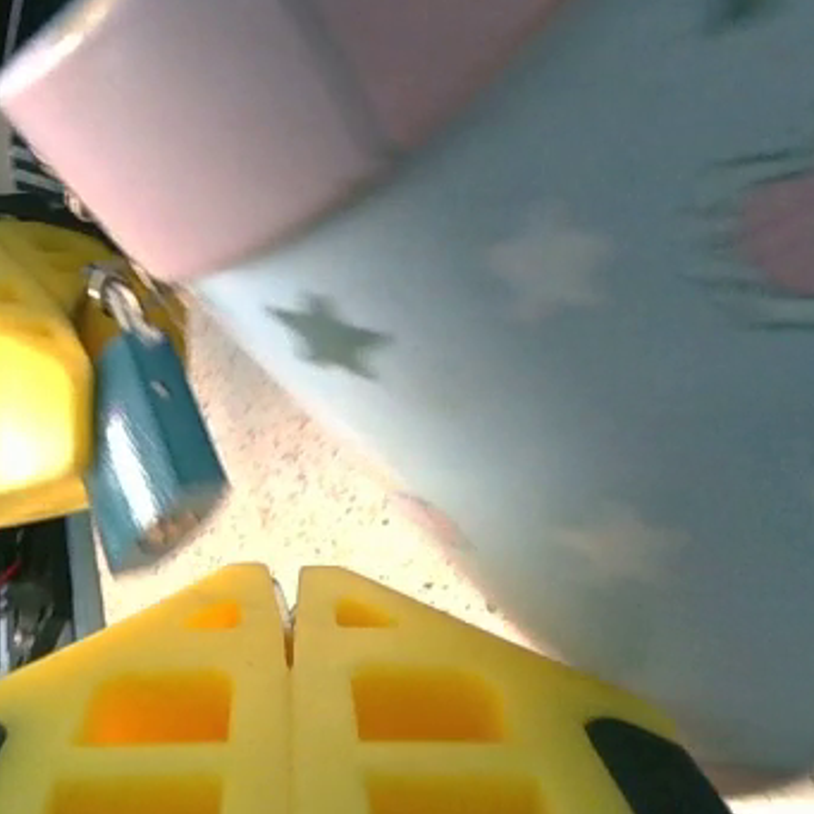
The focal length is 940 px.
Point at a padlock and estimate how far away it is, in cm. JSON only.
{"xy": [151, 435], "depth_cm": 11.7}
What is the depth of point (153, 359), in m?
0.12
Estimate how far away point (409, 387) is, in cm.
6.6
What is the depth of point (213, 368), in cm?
38.9
